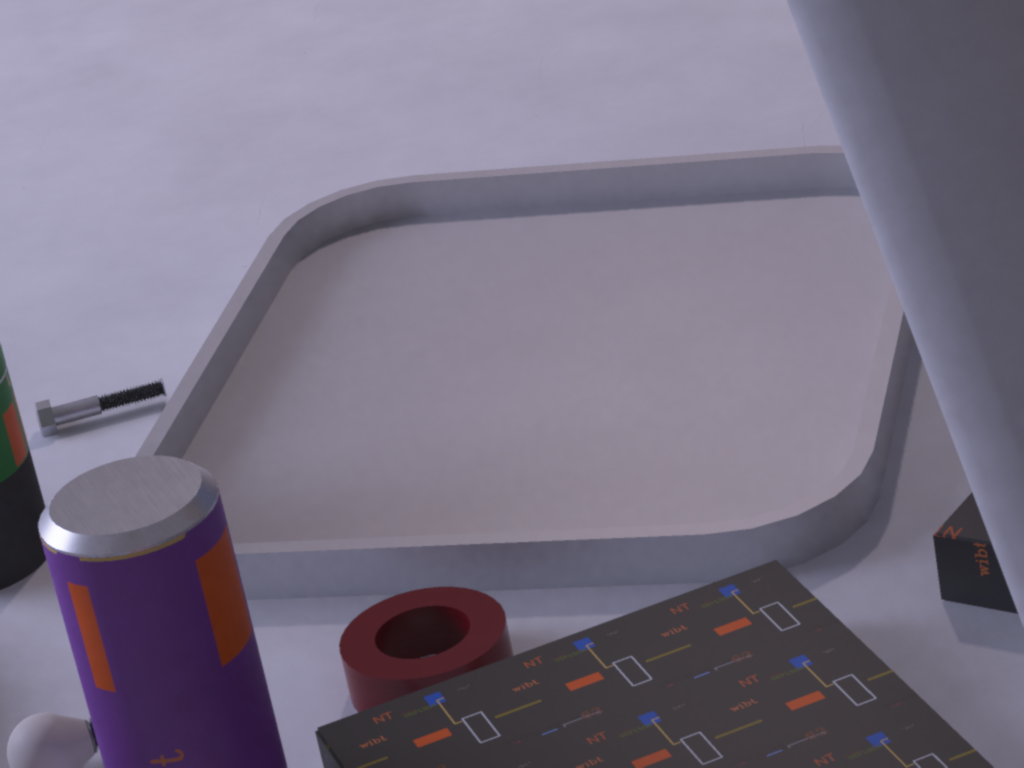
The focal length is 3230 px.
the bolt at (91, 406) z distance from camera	127.6 cm
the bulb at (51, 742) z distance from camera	103.7 cm
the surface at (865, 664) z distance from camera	98.8 cm
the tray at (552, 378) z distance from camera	123.9 cm
